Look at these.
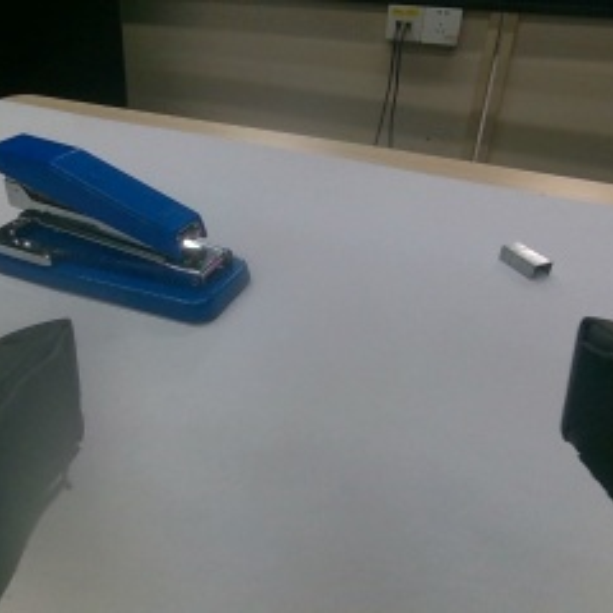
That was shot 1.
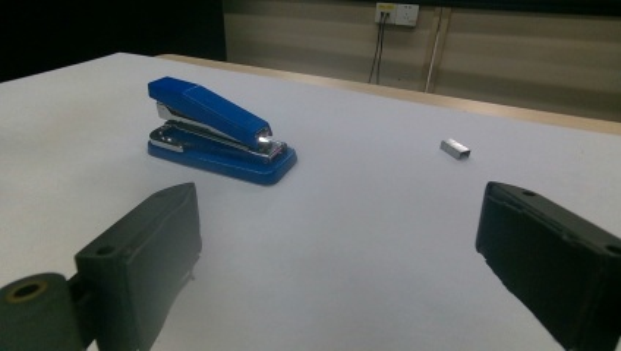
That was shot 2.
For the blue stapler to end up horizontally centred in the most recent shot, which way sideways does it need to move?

right

